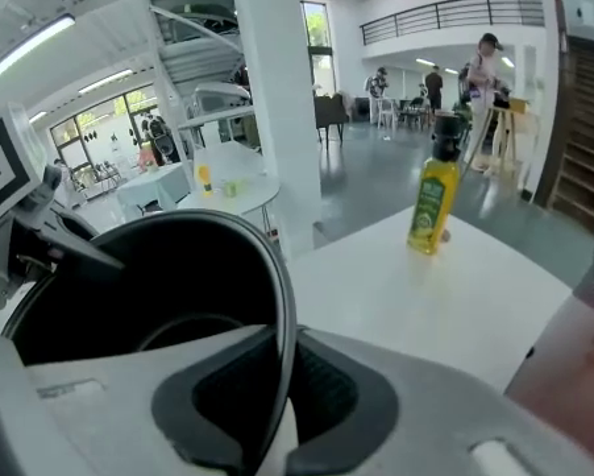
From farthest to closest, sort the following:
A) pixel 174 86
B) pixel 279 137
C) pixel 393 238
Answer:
pixel 174 86 > pixel 279 137 > pixel 393 238

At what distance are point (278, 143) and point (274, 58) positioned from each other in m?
0.400

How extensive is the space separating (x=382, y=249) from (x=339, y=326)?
15.7cm

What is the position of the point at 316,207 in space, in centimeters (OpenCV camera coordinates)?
(12.2, -18.5, 120.0)

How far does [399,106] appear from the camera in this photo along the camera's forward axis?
13.006ft

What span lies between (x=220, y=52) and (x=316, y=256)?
141.3 cm

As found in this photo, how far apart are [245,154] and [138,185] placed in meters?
1.050

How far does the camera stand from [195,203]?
859 millimetres

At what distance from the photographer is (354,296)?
10.35 inches

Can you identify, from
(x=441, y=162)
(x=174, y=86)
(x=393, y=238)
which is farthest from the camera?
(x=174, y=86)

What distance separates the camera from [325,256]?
328 millimetres

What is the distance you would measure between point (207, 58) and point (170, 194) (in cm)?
117.3

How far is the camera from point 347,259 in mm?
317

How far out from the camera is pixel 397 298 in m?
0.249

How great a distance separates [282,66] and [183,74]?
3.393 feet

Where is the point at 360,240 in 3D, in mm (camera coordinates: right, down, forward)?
(113, 5, 348)

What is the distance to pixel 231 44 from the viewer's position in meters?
0.725

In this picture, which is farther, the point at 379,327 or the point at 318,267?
the point at 318,267

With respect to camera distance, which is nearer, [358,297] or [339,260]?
[358,297]

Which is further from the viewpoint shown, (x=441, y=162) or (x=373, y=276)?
(x=373, y=276)

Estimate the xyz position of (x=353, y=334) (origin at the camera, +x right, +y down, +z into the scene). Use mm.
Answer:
(68, 114, 221)

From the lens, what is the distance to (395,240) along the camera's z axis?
0.336 meters

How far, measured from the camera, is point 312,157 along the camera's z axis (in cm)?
101.8
